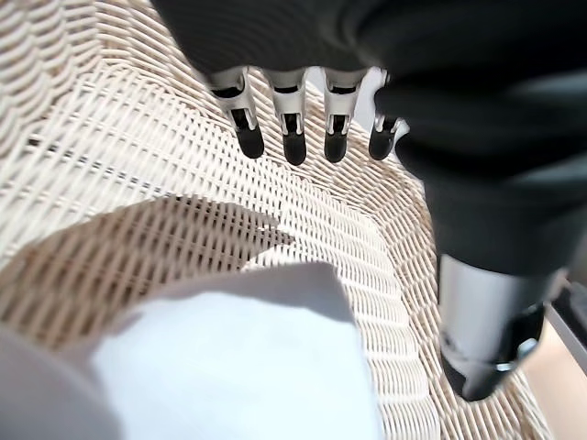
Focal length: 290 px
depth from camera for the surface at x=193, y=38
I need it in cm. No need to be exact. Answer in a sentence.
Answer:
Relative to the camera, the surface at x=193, y=38 sits at a depth of 7 cm.
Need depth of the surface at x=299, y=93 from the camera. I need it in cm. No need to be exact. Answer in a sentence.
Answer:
The estimated depth of the surface at x=299, y=93 from the camera is 12 cm.
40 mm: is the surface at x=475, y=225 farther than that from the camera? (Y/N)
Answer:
Y
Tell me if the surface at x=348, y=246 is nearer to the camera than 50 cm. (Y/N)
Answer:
Y
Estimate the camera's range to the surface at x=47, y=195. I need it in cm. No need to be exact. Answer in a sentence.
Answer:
The estimated depth of the surface at x=47, y=195 from the camera is 12 cm.
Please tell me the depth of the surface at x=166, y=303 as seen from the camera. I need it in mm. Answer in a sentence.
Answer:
The surface at x=166, y=303 appears at a camera distance of 129 mm.
